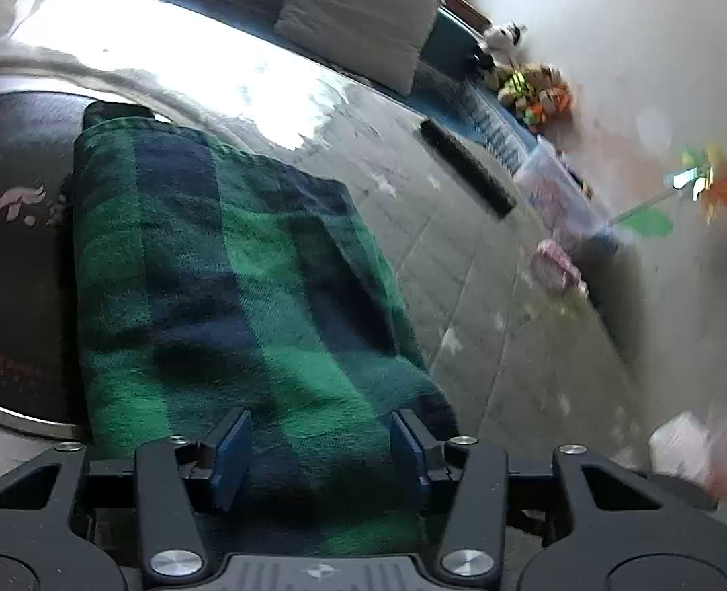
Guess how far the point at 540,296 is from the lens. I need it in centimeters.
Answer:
Close to 53.6 cm.
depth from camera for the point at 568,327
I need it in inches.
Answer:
Roughly 21.1 in.
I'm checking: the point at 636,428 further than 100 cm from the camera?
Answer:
no
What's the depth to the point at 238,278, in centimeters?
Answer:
About 21.7 cm from the camera.
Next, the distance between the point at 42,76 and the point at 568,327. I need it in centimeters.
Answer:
55.5 cm or so.
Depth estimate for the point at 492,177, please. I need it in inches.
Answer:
Roughly 24.7 in.
